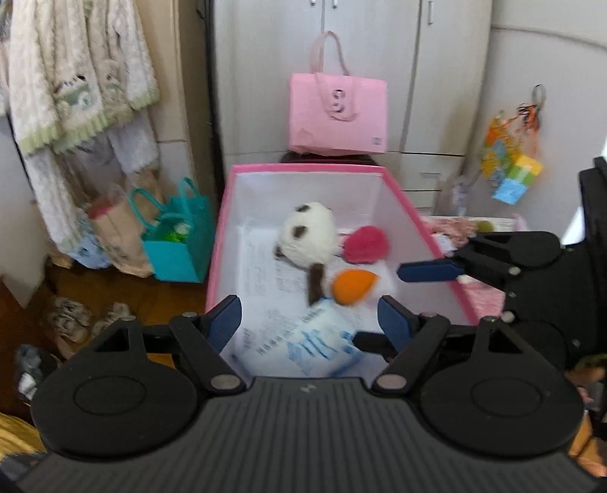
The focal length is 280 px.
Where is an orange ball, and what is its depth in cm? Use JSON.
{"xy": [355, 286], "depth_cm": 30.4}
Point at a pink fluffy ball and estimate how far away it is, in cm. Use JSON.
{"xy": [366, 245], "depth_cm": 36.3}
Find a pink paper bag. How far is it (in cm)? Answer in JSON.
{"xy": [338, 114], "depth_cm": 84.4}
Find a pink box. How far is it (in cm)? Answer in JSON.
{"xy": [421, 229], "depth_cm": 27.8}
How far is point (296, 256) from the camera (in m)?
0.335
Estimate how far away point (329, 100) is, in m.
0.833
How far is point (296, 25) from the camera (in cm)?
73.9
